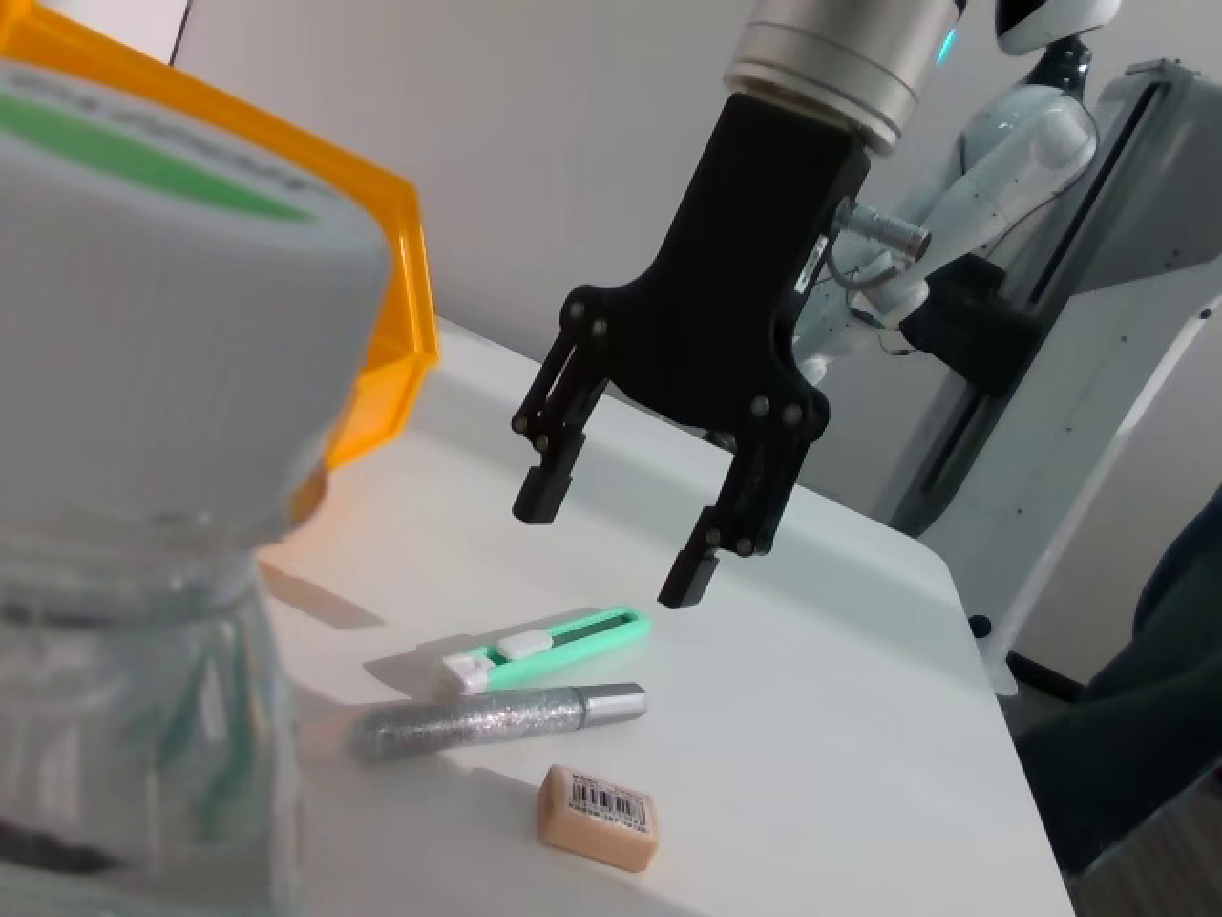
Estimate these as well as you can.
**Question:** How much does the eraser measure along its longest side?
**Answer:** 3.5 cm.

**Question:** What's the distance from my viewpoint to the eraser?
**Answer:** 32.0 cm.

**Question:** How wide is the eraser where the fingers would close on it?
**Answer:** 2.2 cm.

